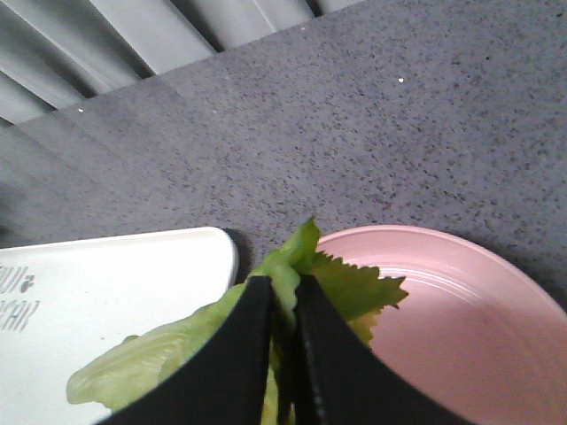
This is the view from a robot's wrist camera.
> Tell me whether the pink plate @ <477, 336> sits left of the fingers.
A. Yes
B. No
B
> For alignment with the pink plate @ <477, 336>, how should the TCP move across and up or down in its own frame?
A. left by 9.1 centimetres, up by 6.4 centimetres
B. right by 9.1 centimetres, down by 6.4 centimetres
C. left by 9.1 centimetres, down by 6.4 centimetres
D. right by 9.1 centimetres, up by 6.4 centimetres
B
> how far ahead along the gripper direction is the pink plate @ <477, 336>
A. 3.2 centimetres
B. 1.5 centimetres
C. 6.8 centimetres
C
